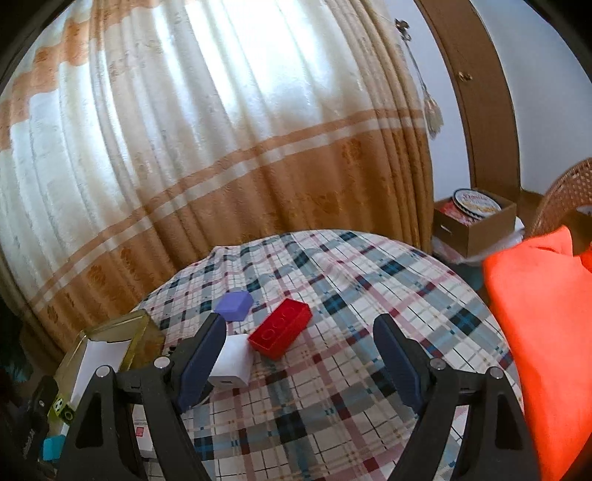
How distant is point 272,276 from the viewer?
1.071 ft

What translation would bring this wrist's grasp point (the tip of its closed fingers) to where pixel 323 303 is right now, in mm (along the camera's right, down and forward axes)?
(27, 16, 115)

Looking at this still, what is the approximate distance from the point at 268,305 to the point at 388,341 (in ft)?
0.666

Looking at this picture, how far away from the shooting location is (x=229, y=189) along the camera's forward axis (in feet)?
1.792

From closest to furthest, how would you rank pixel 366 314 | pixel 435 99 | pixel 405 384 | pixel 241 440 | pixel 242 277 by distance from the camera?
pixel 405 384 → pixel 241 440 → pixel 366 314 → pixel 242 277 → pixel 435 99

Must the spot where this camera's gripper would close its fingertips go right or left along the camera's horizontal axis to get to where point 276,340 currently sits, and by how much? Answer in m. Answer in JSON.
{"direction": "left", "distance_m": 0.021}

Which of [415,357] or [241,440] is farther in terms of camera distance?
[241,440]

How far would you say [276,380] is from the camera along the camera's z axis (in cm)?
17.9

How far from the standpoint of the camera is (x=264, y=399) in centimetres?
16.5

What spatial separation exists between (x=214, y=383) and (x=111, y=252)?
0.579 m

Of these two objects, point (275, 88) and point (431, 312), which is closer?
point (431, 312)

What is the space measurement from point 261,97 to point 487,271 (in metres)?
0.650

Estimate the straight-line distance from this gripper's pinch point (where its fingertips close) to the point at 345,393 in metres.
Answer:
0.078

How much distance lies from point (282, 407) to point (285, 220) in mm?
541

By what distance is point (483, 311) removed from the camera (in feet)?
0.472

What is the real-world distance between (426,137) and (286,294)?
0.722 m

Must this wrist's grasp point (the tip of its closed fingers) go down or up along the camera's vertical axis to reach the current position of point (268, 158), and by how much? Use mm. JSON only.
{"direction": "up", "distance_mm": 289}

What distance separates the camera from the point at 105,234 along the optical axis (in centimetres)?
47.6

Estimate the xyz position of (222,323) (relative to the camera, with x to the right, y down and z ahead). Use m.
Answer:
(-0.038, 0.035, 0.108)

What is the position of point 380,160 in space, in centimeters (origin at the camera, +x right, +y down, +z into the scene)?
(25.1, -28.9, 61.9)

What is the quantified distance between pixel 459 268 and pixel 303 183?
688 millimetres

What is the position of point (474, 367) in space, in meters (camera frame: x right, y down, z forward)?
(0.126, 0.080, 0.111)

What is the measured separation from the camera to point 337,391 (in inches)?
5.94

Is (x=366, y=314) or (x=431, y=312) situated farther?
(x=366, y=314)

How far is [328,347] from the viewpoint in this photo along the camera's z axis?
191mm

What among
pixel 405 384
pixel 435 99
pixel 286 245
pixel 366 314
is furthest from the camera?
pixel 435 99

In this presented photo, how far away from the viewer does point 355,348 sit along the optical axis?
17.9cm
